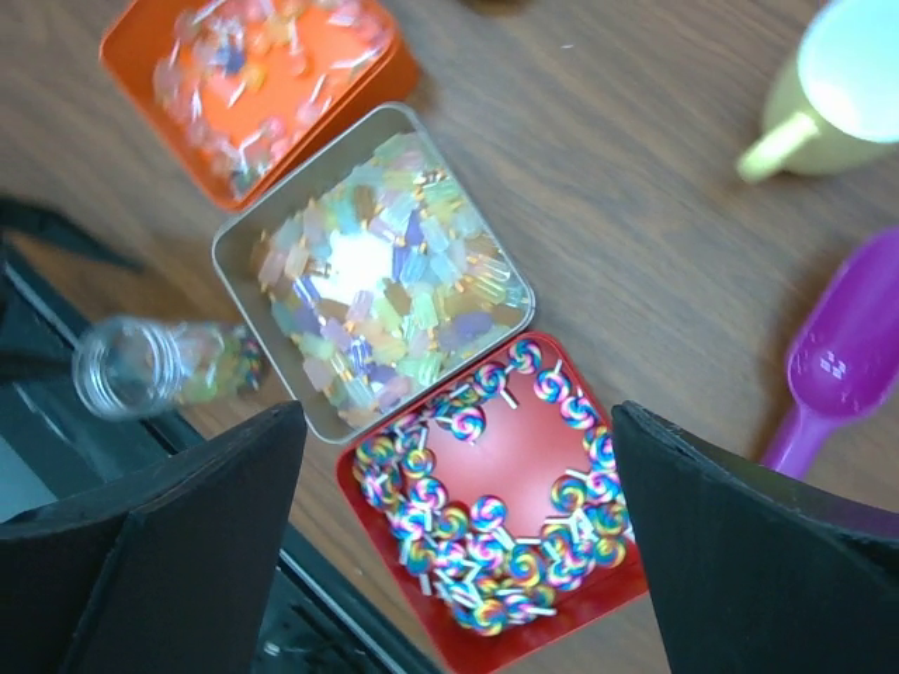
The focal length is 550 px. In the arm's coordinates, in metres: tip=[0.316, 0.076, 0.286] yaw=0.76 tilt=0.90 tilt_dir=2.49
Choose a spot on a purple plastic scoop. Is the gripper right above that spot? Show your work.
Purple plastic scoop: pixel (844, 351)
Going straight down, the gripper lands at: (532, 373)
Error right in the picture ~ 0.203 m
Error up in the picture ~ 0.016 m
Picture right, in the arm's axes = (cos(yaw), sin(yaw)) = (cos(0.76), sin(0.76)) = (0.725, 0.689)
Picture up, in the arm's axes = (-sin(yaw), cos(yaw)) = (-0.689, 0.725)
Move = error right * picture right + error up * picture up = 0.203 * (0.725, 0.689) + 0.016 * (-0.689, 0.725) = (0.136, 0.151) m
Goal = tip + move = (0.316, 0.076) + (0.136, 0.151) = (0.452, 0.227) m
Distance to move = sqrt(0.136**2 + 0.151**2) = 0.203 m
Lined up (within 0.02 m)? 0.203 >= 0.02, so no
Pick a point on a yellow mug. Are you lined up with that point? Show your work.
Yellow mug: pixel (832, 108)
Going straight down, the gripper lands at: (532, 373)
Error right in the picture ~ 0.163 m
Error up in the picture ~ 0.141 m
Picture right, in the arm's axes = (cos(yaw), sin(yaw)) = (cos(0.76), sin(0.76)) = (0.725, 0.689)
Picture up, in the arm's axes = (-sin(yaw), cos(yaw)) = (-0.689, 0.725)
Move = error right * picture right + error up * picture up = 0.163 * (0.725, 0.689) + 0.141 * (-0.689, 0.725) = (0.021, 0.215) m
Goal = tip + move = (0.316, 0.076) + (0.021, 0.215) = (0.337, 0.291) m
Distance to move = sqrt(0.021**2 + 0.215**2) = 0.216 m
Lined up (within 0.02 m)? 0.216 >= 0.02, so no
